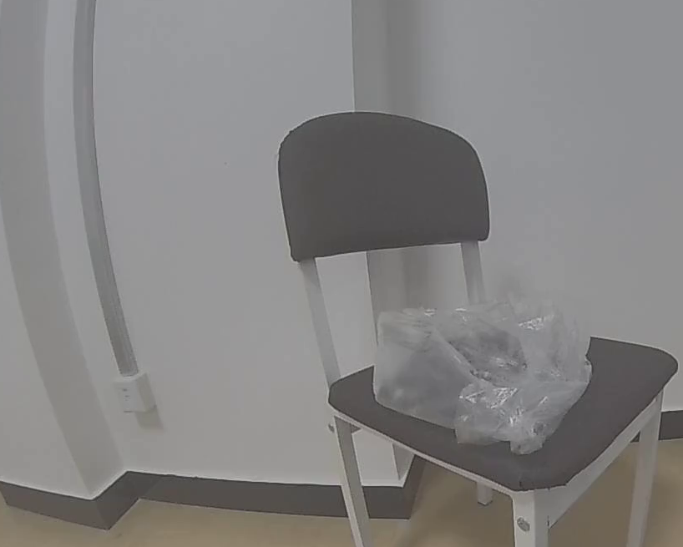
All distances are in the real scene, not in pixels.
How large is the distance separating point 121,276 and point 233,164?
15.26 inches

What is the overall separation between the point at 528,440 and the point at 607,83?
35.77 inches

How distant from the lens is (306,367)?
88.9cm

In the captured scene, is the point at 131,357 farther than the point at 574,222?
Yes

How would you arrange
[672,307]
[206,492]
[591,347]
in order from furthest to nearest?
1. [206,492]
2. [672,307]
3. [591,347]

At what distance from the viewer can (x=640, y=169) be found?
2.753 feet

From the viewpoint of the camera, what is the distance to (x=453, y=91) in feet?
3.18

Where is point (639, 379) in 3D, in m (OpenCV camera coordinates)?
(0.357, 0.121, 0.428)

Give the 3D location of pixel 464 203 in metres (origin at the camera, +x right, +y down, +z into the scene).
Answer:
(0.205, -0.126, 0.739)

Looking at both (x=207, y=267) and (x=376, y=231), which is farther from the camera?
(x=207, y=267)

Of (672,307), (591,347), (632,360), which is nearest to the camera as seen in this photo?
(632,360)

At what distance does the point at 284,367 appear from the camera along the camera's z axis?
907 millimetres

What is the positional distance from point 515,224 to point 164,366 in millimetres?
876

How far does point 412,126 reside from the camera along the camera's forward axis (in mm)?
699

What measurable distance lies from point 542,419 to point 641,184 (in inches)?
31.96

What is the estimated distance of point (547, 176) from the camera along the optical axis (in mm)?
921

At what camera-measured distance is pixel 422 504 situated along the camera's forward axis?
90.1cm

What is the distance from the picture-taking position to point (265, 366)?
0.92 m

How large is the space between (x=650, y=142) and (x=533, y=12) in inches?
16.02

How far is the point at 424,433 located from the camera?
0.41 meters

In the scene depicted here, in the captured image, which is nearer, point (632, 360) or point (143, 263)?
point (632, 360)

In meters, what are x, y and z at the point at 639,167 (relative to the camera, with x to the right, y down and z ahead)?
(0.653, -0.281, 0.840)

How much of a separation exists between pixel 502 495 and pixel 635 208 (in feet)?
2.50
